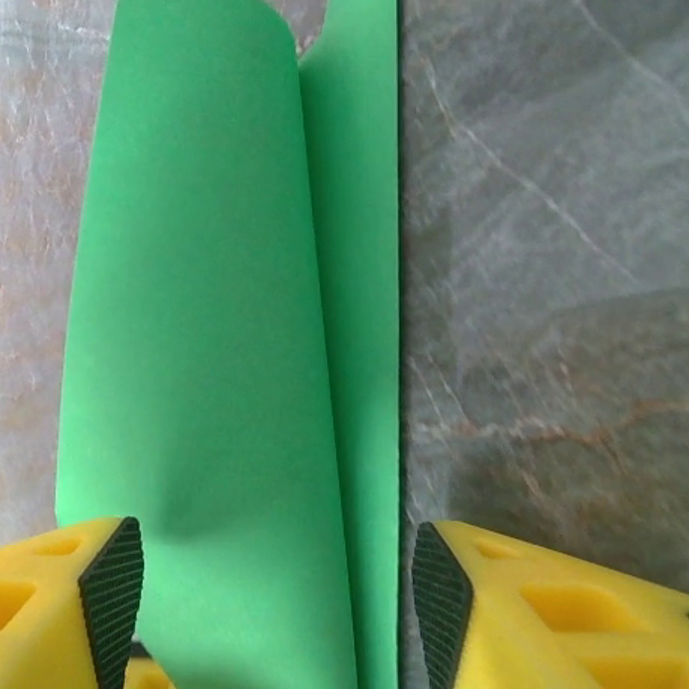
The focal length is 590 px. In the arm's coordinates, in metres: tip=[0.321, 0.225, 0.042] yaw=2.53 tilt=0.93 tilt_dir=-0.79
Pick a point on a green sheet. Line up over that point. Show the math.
Green sheet: pixel (198, 412)
Going straight down, the gripper lands at: (334, 516)
Gap right in the image ≈ -0.015 m
Gap up in the image ≈ 0.019 m
Image right, in the arm's axes = (cos(yaw), sin(yaw)) = (cos(2.53), sin(2.53)) = (-0.819, 0.574)
Image up, in the arm's axes = (-sin(yaw), cos(yaw)) = (-0.574, -0.819)
Move = gap right × image right + gap up × image up = -0.015 × (-0.819, 0.574) + 0.019 × (-0.574, -0.819) = (0.001, -0.024) m
Target = tip + move = (0.321, 0.225) + (0.001, -0.024) = (0.322, 0.201) m
Length of the move = √(0.001² + (-0.024)²) = 0.024 m
Already lined up (within 0.02 m)? 0.024 ≥ 0.02, so no
